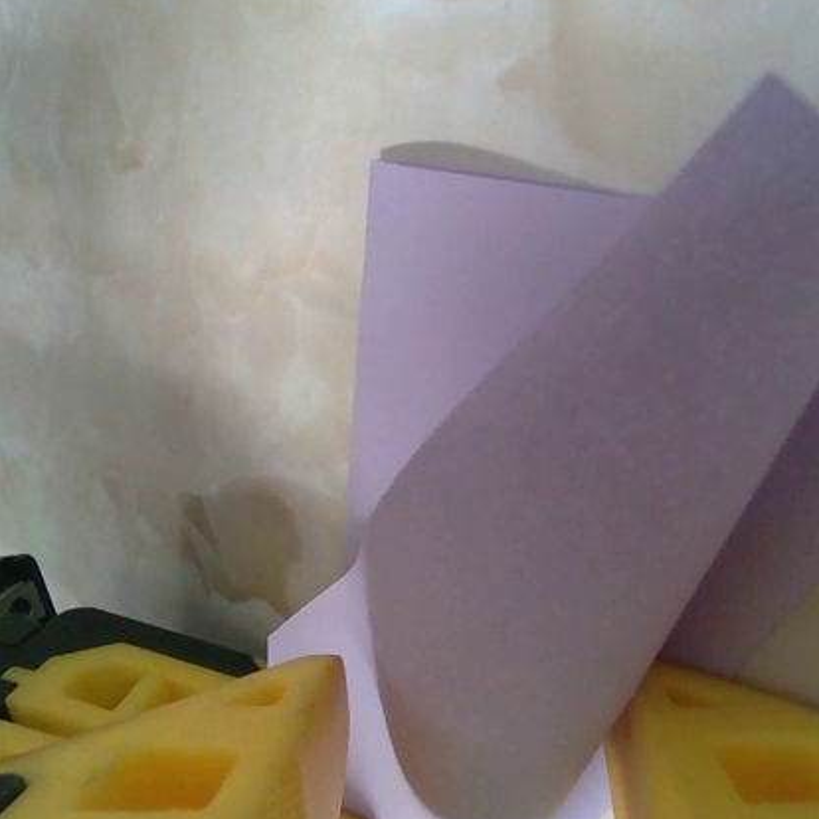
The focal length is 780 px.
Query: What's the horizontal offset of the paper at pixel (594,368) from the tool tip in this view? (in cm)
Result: Right by 1.1 cm
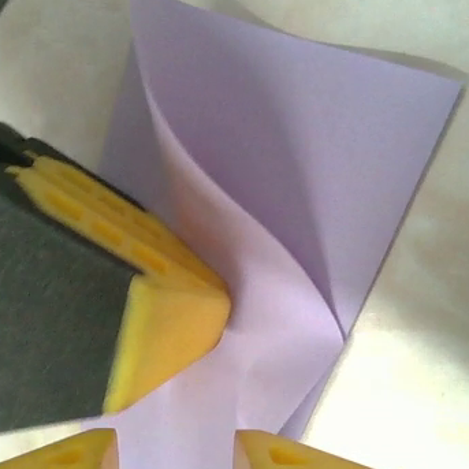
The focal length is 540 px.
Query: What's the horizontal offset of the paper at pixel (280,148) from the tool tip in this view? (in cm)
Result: Right by 2.7 cm
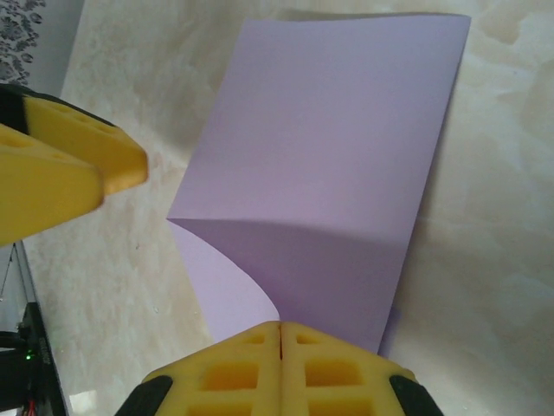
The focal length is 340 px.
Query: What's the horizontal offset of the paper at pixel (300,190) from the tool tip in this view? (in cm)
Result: Right by 1.0 cm
